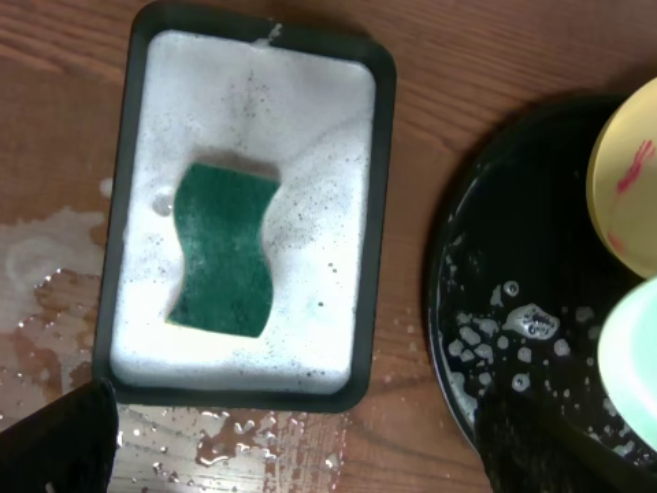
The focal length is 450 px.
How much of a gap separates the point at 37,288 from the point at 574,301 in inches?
16.93

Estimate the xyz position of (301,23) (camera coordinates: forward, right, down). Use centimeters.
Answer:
(35.4, -2.2, -17.8)

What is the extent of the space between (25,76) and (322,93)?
0.711 feet

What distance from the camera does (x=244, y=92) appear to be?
1.081ft

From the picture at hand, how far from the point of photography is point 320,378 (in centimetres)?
33.0

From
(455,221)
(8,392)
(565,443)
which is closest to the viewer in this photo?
(565,443)

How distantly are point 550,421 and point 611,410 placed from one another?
40.0 cm

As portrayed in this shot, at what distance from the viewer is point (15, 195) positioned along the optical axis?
29.9 cm

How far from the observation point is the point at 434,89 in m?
0.38

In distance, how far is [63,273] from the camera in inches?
12.00

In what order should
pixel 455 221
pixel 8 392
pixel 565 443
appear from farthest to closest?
1. pixel 455 221
2. pixel 8 392
3. pixel 565 443

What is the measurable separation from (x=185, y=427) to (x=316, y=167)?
0.715 ft

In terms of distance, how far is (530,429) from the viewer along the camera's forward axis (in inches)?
3.06

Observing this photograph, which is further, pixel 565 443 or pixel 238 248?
pixel 238 248

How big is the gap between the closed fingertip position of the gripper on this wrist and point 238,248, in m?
0.22

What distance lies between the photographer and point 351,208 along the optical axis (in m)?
0.34

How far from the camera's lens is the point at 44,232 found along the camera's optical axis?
303 mm

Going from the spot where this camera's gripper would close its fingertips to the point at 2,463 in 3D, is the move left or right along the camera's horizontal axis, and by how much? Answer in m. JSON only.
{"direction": "left", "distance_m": 0.037}

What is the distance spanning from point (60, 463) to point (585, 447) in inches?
3.31

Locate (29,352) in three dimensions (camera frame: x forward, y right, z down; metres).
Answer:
(0.298, -0.211, 0.075)

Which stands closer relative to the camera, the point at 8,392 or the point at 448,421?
the point at 8,392

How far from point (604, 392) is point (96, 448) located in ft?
1.42

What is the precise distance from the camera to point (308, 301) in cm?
33.1

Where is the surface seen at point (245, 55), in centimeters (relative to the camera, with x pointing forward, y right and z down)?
(32.9, -6.2, -14.3)

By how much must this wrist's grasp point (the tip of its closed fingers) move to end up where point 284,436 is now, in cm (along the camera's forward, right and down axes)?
(24.5, -2.7, 11.2)

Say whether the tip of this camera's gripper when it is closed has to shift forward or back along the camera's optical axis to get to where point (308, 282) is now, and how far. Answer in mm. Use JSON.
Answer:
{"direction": "forward", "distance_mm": 237}
